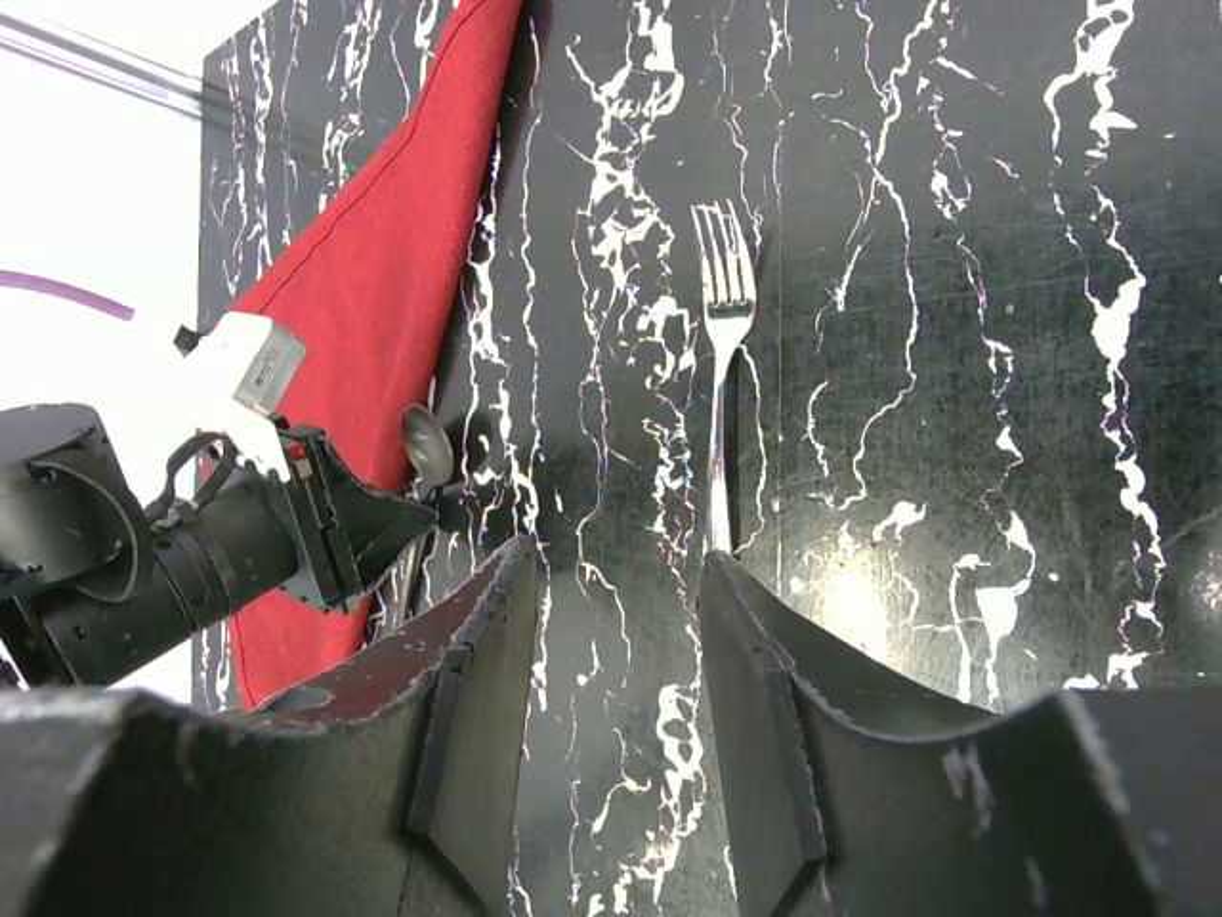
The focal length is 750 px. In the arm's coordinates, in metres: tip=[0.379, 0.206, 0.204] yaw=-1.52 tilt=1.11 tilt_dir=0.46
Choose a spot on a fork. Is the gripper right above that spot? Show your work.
Fork: at (728, 276)
Spot straight below the gripper: (914, 547)
Gap right in the image ~ -0.077 m
Gap up in the image ~ 0.126 m
Image right, in the arm's axes = (cos(yaw), sin(yaw)) = (cos(-1.52), sin(-1.52)) = (0.051, -0.999)
Image up, in the arm's axes = (-sin(yaw), cos(yaw)) = (0.999, 0.051)
Move = gap right * image right + gap up * image up = -0.077 * (0.051, -0.999) + 0.126 * (0.999, 0.051) = (0.122, 0.083) m
New position = tip + move = (0.379, 0.206) + (0.122, 0.083) = (0.501, 0.289) m
Length of the move = sqrt(0.122**2 + 0.083**2) = 0.148 m
Lined up (within 0.02 m)? 0.148 >= 0.02, so no
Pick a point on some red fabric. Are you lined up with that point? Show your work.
Red fabric: at (363, 287)
Spot straight below the gripper: (914, 547)
Gap right in the image ~ -0.364 m
Gap up in the image ~ 0.181 m
Image right, in the arm's axes = (cos(yaw), sin(yaw)) = (cos(-1.52), sin(-1.52)) = (0.051, -0.999)
Image up, in the arm's axes = (-sin(yaw), cos(yaw)) = (0.999, 0.051)
Move = gap right * image right + gap up * image up = -0.364 * (0.051, -0.999) + 0.181 * (0.999, 0.051) = (0.162, 0.373) m
New position = tip + move = (0.379, 0.206) + (0.162, 0.373) = (0.541, 0.579) m
Length of the move = sqrt(0.162**2 + 0.373**2) = 0.407 m
Lined up (within 0.02 m)? 0.407 >= 0.02, so no
